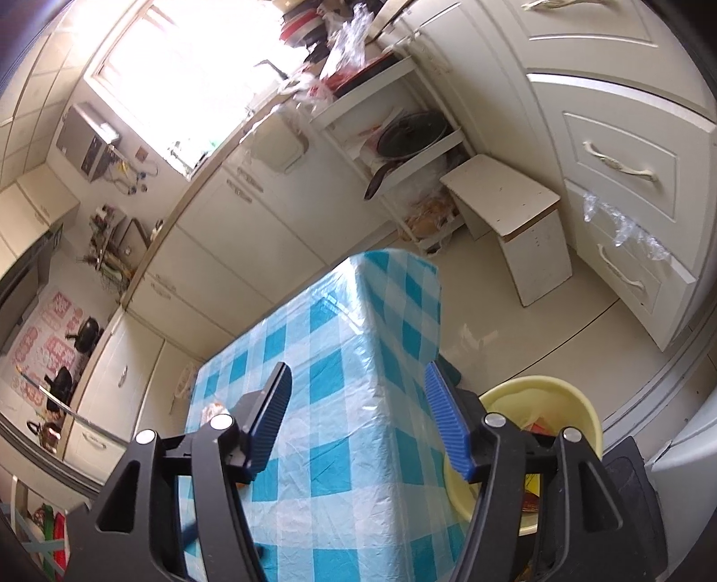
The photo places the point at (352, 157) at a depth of 815 mm.
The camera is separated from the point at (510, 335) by 606 mm.
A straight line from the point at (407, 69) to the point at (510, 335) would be 769 mm long.
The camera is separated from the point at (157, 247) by 1021 mm.
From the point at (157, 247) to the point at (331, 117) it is 990 mm.
